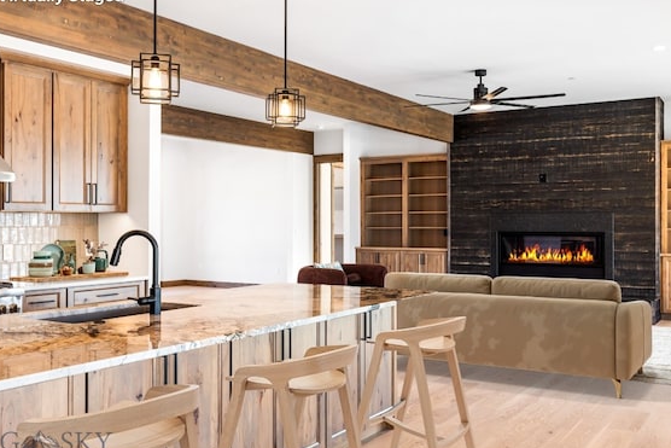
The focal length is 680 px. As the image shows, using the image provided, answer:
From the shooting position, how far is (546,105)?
9.19m

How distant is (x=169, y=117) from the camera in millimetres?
9266

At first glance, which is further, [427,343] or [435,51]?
[435,51]

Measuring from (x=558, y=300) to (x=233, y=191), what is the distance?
27.3ft

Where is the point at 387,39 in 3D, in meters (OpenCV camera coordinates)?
(0.45, -1.59, 5.83)

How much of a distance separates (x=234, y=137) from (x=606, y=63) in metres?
5.59

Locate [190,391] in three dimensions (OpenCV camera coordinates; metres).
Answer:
(-0.39, 0.46, 1.87)

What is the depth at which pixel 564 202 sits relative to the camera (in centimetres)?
915

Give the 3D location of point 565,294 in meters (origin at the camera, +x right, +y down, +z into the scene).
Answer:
(1.75, 0.53, 5.14)

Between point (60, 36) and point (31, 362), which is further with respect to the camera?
point (60, 36)

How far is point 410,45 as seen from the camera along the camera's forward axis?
602cm

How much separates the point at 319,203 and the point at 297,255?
1015mm

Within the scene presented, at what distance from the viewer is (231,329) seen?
2.55m

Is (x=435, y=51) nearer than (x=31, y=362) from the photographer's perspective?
No

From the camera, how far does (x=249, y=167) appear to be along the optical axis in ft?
40.4

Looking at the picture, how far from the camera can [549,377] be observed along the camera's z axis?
5.42 meters

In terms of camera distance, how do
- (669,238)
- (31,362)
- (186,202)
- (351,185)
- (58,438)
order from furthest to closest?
1. (186,202)
2. (351,185)
3. (669,238)
4. (31,362)
5. (58,438)

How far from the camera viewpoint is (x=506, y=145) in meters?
9.58

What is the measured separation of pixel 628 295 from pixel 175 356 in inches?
290

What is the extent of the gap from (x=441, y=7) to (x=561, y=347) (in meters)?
2.63

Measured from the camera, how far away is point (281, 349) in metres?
3.22

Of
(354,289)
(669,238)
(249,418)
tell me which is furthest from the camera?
(669,238)

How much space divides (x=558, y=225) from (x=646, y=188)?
120 centimetres
